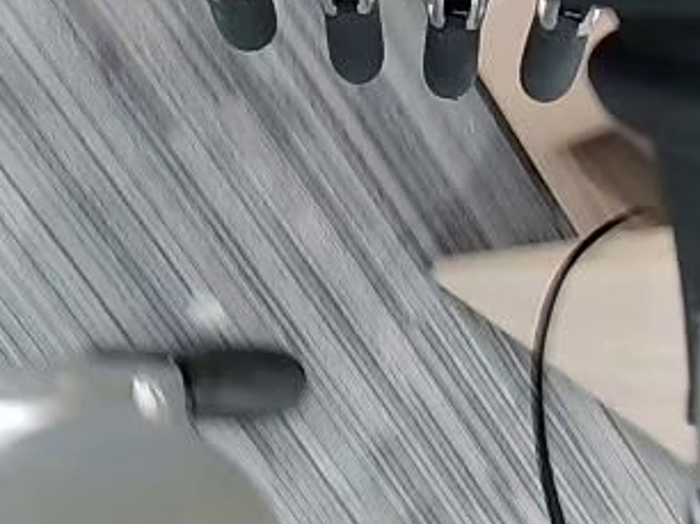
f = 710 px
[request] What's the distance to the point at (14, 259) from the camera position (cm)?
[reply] Approximately 59.7 cm.
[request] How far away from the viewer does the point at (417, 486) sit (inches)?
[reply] Approximately 26.1 in.
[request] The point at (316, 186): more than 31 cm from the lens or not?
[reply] Yes.
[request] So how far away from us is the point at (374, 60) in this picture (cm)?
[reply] Approximately 18.3 cm.
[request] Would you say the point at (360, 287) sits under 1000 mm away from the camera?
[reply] Yes.
